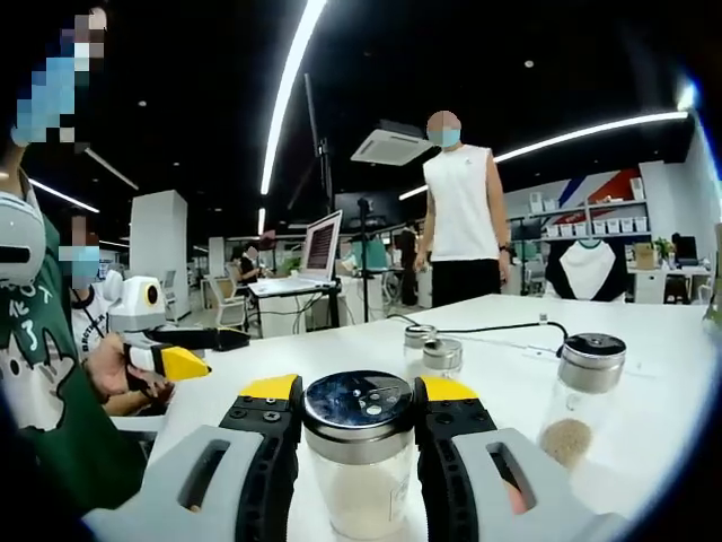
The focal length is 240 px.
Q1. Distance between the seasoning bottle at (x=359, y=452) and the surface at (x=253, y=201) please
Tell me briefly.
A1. Best guess: 5.81m.

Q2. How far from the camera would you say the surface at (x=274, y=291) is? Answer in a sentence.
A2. It's 0.69m away.

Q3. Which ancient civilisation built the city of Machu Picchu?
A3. Machu Picchu was built by the Inca civilisation.

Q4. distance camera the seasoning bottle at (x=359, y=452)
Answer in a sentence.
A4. I'd say 0.08m.

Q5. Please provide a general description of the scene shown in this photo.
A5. The photo shows a wide, fisheye view of an office-like room with a dark ceiling, long strip lights and a white table in the foreground. A gripper with yellow tips is positioned around a clear jar with a shiny metal lid, and other jars stand on the table. Several people are present, including one standing in a white sleeveless top, and a laptop is open in the background.

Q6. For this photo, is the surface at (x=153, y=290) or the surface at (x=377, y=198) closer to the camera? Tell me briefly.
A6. The surface at (x=153, y=290), it seems.

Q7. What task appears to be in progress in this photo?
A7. Grasping a seasoning jar with a gripper

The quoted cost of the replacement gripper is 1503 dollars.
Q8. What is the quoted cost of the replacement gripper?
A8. 1503 dollars

